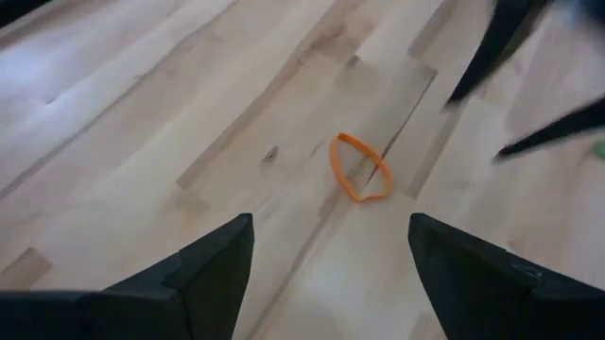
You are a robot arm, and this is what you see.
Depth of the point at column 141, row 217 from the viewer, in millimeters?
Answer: Estimated at 235 millimeters.
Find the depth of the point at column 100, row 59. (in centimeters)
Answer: That's 28.6 centimeters.
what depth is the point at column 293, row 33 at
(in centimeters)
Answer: I'd estimate 33.3 centimeters.
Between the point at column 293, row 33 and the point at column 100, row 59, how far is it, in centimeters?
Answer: The distance is about 19.2 centimeters.
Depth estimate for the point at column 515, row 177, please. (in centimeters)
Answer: The camera is 30.0 centimeters from the point at column 515, row 177.
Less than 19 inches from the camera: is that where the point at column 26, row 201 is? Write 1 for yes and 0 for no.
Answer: 1
